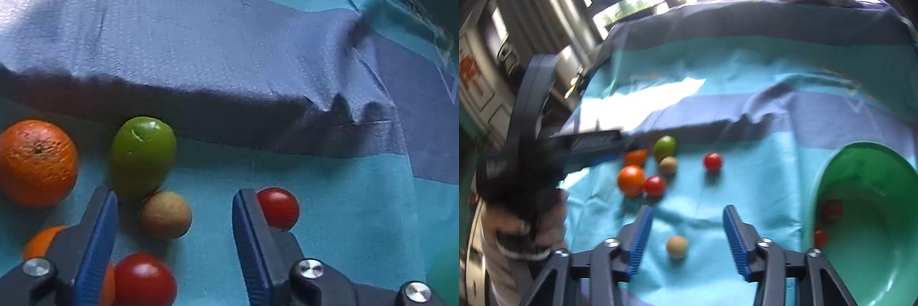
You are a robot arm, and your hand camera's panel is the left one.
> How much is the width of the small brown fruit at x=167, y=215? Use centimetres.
About 2.5 centimetres
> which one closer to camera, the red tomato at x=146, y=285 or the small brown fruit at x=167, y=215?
The red tomato
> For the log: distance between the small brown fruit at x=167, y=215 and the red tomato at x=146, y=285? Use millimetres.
About 37 millimetres
